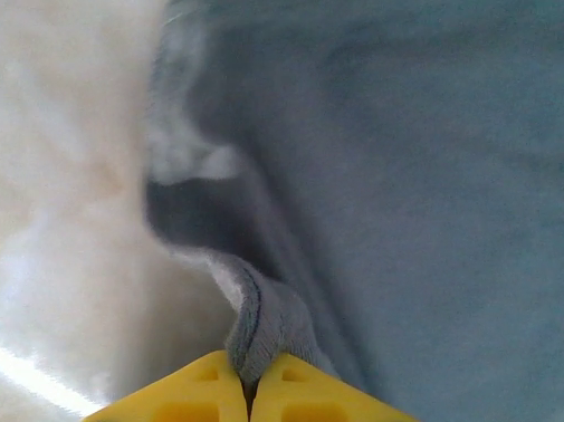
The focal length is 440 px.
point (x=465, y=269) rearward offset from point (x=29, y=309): 0.064 metres
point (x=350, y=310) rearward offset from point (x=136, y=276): 0.035 metres
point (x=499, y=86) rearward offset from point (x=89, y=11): 0.059 metres
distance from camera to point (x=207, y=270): 0.141 metres
